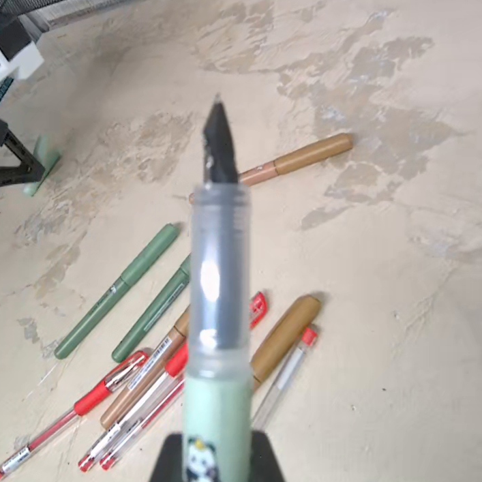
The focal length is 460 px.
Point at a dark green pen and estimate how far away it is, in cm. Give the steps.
Pixel: (133, 273)
Edges: (57, 356), (175, 226)
Apparent size = √((175 − 57)² + (356 − 226)²) = 176 px
True size ≈ 13.7 cm
Depth = focal length × true size / apparent size = 460 × 13.7 / 176 = 35.8 cm
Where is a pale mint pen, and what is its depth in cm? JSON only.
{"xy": [219, 378], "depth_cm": 7.4}
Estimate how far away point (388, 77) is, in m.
0.358
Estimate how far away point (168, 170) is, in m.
0.434
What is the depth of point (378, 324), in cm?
26.8
